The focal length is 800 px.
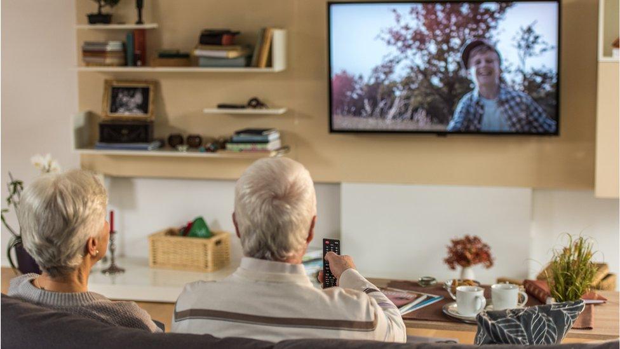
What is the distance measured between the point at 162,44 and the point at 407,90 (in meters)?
1.59

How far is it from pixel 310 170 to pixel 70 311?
9.86 ft

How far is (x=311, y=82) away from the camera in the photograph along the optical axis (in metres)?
4.86

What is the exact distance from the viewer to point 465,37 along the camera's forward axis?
14.7ft

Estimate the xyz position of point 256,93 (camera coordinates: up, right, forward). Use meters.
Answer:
(0.50, -0.33, 4.94)

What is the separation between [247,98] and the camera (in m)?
4.95

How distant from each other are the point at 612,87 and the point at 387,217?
1.49 m

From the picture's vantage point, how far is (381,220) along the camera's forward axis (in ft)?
15.9

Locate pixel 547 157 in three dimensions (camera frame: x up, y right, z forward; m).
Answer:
(0.10, 1.37, 4.60)

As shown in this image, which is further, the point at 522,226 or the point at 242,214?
the point at 522,226

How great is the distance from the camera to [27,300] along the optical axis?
206 cm

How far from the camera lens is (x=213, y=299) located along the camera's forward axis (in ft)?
6.26

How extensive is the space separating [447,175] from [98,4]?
2.42 meters

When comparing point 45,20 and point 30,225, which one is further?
point 45,20

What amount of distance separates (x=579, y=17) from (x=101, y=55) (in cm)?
284

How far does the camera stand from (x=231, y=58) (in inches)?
187

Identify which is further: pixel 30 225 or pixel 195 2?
pixel 195 2

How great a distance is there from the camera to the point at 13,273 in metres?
5.29

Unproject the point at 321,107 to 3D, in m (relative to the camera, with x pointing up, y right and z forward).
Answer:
(0.41, 0.07, 4.86)

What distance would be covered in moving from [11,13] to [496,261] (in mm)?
3506

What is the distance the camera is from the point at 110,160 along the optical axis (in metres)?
5.23
